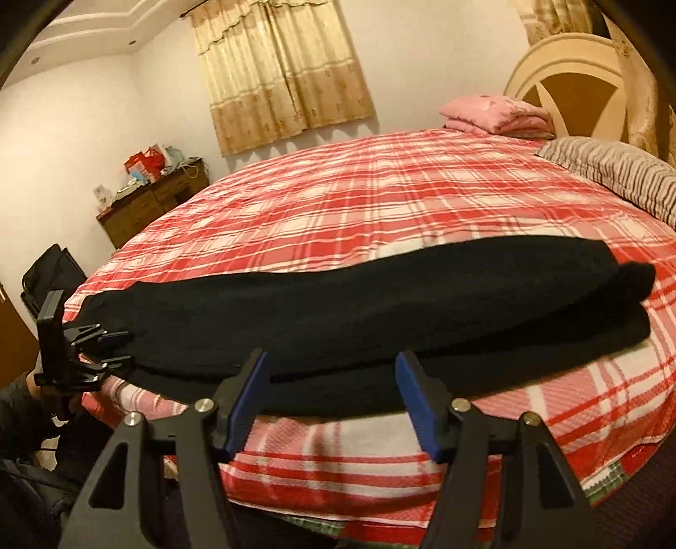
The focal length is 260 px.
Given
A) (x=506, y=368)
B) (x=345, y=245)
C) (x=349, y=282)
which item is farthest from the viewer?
(x=345, y=245)

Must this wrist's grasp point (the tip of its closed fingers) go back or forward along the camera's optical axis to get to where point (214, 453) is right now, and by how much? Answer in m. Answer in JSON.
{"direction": "back", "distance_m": 0.069}

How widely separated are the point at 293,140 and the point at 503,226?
2.380m

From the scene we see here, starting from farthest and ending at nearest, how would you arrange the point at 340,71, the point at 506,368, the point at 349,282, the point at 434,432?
the point at 340,71 → the point at 349,282 → the point at 506,368 → the point at 434,432

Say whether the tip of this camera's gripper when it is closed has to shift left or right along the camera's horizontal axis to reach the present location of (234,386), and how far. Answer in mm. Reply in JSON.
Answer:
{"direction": "left", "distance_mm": 37}

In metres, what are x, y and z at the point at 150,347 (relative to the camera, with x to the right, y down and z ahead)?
(-0.209, 0.071, 0.242)

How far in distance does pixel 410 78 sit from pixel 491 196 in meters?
2.073

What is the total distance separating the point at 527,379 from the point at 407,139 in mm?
1162

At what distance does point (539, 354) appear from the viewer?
0.381 ft

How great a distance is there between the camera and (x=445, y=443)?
6.1 cm

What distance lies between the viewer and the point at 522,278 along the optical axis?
0.464ft

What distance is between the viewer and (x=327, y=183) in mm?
607

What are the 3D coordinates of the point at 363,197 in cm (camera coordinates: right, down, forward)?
(6.4, -16.8, 46.6)

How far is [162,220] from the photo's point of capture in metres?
0.810

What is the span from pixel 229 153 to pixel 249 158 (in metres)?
0.213

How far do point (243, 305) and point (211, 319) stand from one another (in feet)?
0.127

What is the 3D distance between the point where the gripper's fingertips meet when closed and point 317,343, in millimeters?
59

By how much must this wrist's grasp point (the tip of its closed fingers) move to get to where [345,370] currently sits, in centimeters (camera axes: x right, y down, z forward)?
(1.0, 2.1, 4.3)

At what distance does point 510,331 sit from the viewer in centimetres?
13.2

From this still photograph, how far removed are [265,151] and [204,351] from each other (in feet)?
8.222

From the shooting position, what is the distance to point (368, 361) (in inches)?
6.57

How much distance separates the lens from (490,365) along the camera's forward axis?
12.9 cm

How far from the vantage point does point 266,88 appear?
5.824ft

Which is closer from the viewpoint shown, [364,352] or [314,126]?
[364,352]

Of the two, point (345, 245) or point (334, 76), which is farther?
point (334, 76)

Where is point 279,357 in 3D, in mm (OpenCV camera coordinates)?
(-39, 54, 190)

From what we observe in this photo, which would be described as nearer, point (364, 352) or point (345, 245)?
point (364, 352)
